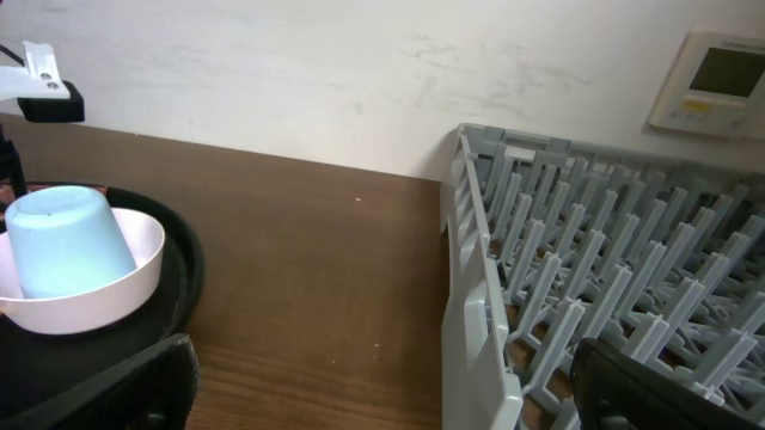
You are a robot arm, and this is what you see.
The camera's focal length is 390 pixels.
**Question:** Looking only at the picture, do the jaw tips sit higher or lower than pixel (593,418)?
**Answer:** Higher.

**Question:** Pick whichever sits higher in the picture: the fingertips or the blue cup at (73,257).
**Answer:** The blue cup at (73,257).

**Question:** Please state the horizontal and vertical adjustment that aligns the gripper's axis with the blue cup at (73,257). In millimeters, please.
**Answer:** 207 mm to the left / 63 mm down.

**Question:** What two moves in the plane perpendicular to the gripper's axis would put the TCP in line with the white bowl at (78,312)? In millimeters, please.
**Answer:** 206 mm to the left / 99 mm down.

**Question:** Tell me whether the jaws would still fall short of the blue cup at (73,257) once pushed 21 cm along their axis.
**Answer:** No.

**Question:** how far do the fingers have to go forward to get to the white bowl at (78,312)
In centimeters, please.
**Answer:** 13.7 cm.

